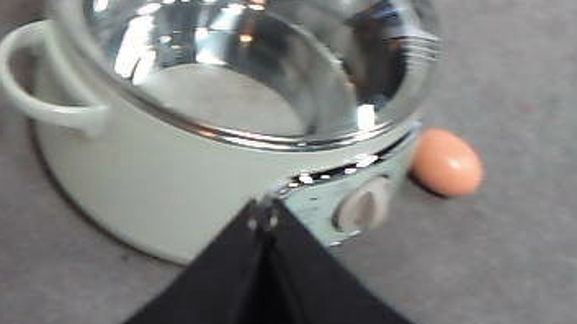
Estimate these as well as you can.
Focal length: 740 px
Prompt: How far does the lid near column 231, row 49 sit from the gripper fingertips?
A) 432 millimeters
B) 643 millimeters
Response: A)

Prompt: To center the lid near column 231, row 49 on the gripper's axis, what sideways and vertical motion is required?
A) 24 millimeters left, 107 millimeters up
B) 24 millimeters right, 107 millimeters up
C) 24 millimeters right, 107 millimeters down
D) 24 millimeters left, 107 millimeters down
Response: D)

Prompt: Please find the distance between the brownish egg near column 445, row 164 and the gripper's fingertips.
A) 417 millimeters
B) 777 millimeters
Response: A)

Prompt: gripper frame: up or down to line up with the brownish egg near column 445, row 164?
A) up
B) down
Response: B)

